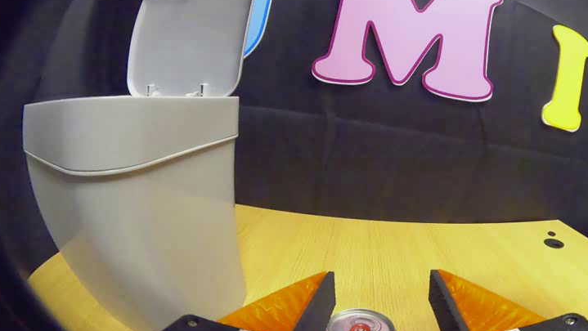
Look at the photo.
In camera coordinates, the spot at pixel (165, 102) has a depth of 16.3 cm.
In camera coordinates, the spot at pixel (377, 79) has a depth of 44.5 cm.
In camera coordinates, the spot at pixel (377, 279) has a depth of 37.3 cm.
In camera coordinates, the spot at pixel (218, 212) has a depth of 27.2 cm.
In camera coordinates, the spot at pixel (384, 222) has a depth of 56.4 cm.
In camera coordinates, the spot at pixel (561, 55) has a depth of 30.3 cm.
